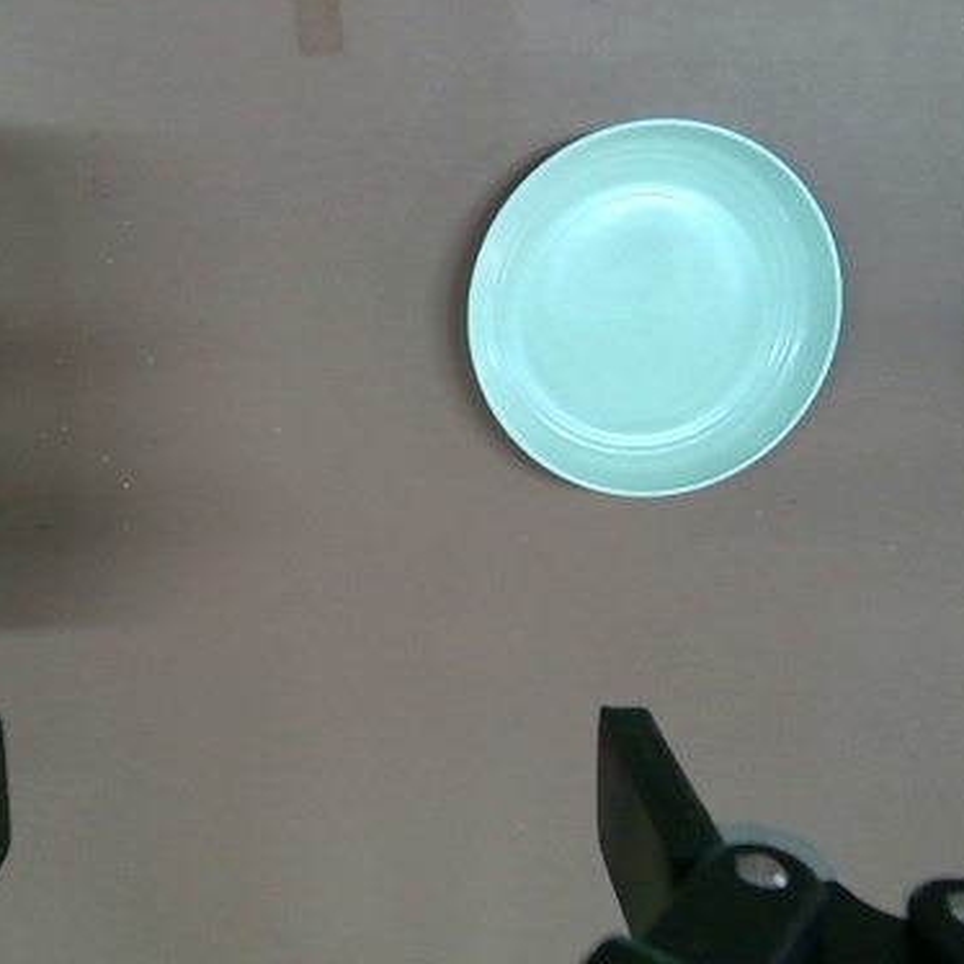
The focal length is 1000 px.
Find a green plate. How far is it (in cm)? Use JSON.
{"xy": [658, 287], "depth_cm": 53.5}
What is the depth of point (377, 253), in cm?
53.1
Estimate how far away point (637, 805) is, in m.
0.12
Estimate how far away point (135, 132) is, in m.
0.51
